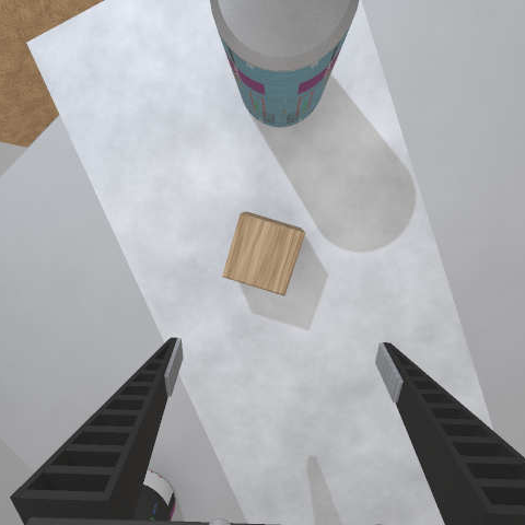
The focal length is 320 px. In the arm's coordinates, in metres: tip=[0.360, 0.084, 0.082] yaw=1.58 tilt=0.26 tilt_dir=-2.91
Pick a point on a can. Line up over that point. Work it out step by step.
Can: pixel (282, 51)
Spot straight below the gripper: (278, 288)
Offset right in the image: about -0.002 m
Offset up in the image: about 0.128 m
Image right, in the arm's axes = (cos(yaw), sin(yaw)) = (cos(1.58), sin(1.58)) = (-0.009, 1.000)
Image up, in the arm's axes = (-sin(yaw), cos(yaw)) = (-1.000, -0.009)
Move = offset right * image right + offset up * image up = -0.002 * (-0.009, 1.000) + 0.128 * (-1.000, -0.009) = (-0.128, -0.003) m
Goal = tip + move = (0.360, 0.084) + (-0.128, -0.003) = (0.232, 0.081) m
Length of the move = sqrt((-0.128)^2 + (-0.003)^2) = 0.128 m
Lined up before the move (within 0.02 m)? 0.128 >= 0.02, so no
